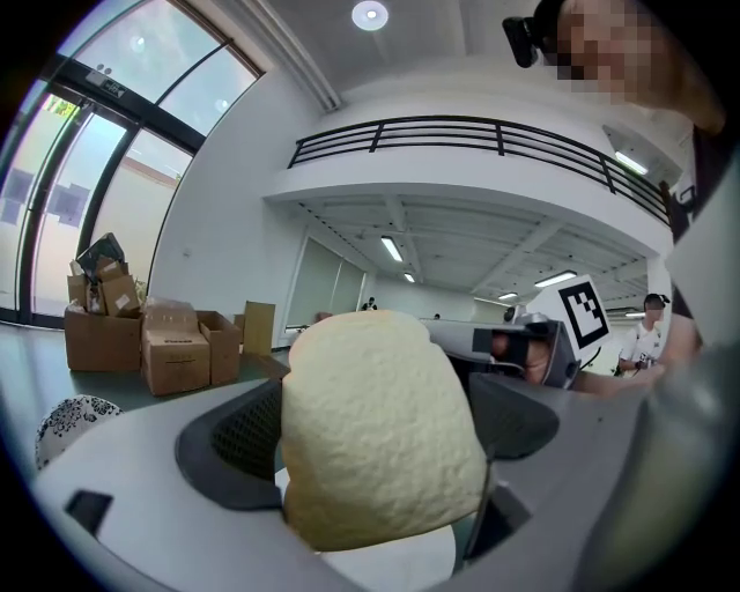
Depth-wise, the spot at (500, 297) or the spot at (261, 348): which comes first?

spot at (261, 348)

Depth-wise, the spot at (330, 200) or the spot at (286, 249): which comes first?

spot at (330, 200)

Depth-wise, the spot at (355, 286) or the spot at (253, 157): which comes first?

spot at (253, 157)

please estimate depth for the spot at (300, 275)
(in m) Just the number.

3.55

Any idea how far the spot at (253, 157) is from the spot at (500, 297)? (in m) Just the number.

7.09

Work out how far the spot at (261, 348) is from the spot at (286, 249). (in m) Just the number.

1.84

